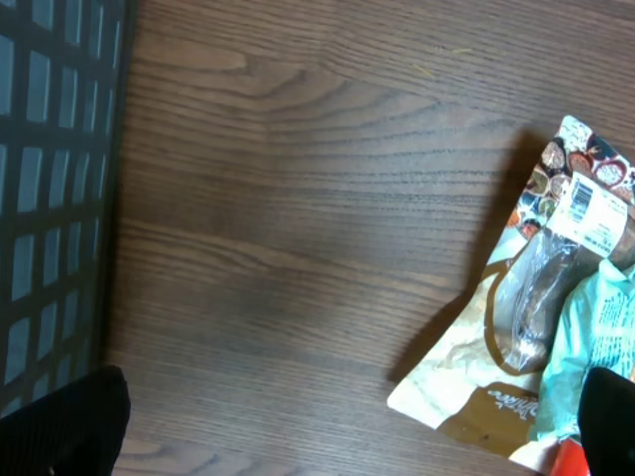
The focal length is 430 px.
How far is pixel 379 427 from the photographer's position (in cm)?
32.1

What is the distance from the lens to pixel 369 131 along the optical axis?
29.3 cm

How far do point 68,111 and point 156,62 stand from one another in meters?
0.09

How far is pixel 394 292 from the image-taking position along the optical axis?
0.31 m

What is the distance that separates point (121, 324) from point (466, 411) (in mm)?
251

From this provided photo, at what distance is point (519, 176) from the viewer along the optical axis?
11.56 inches

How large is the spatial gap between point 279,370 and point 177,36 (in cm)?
24.0

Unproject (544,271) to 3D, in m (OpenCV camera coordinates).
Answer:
(0.145, 0.022, 0.263)

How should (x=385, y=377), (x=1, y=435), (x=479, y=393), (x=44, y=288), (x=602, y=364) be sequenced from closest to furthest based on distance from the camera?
(x=1, y=435)
(x=44, y=288)
(x=602, y=364)
(x=479, y=393)
(x=385, y=377)

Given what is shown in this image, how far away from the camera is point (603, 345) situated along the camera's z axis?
9.87 inches

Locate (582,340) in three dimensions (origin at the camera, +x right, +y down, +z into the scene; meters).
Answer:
(0.164, 0.064, 0.253)

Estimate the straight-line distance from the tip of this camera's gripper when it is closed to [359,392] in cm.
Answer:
23.8

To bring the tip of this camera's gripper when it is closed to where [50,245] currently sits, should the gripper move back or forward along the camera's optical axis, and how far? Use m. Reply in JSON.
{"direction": "forward", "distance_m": 0.128}

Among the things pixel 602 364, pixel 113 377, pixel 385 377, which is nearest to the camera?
pixel 113 377

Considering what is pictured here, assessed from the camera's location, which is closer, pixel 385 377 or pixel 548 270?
pixel 548 270

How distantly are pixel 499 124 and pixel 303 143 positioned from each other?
13.6 centimetres

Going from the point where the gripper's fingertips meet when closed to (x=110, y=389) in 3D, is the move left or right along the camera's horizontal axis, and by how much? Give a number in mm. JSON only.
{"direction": "left", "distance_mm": 49}

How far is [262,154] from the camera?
11.69 inches

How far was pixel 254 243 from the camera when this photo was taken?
305mm

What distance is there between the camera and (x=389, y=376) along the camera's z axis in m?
0.32

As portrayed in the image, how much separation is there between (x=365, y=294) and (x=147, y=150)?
0.590 ft

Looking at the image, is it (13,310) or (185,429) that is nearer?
(13,310)

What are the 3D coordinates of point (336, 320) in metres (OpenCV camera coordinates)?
(0.014, 0.060, 0.310)

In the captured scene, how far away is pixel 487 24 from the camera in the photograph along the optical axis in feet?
0.92

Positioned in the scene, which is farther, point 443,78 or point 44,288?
point 443,78

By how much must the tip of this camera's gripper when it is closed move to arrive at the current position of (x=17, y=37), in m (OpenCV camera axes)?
(-0.122, -0.112, 0.080)

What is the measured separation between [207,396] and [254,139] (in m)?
0.19
